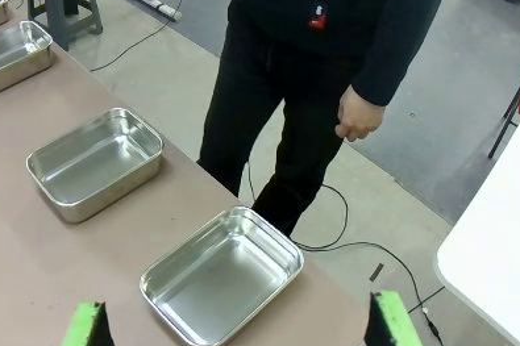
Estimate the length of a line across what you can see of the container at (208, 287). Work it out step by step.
Real span ≈ 18.3 cm
Opposite edges: (168, 323), (274, 227)
Span in pixels = sqrt((274 - 168)^2 + (323 - 227)^2) = 143 px
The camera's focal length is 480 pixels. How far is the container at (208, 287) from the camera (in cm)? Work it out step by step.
Distance from the camera = focal length * real span / span in pixels = 480 * 18.3 / 143 = 61.4 cm
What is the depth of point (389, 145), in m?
2.030
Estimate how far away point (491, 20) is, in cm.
294.8
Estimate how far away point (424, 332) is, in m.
1.452
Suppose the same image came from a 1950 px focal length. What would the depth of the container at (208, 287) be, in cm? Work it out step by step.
Distance from the camera = focal length * real span / span in pixels = 1950 * 18.3 / 143 = 249.5 cm
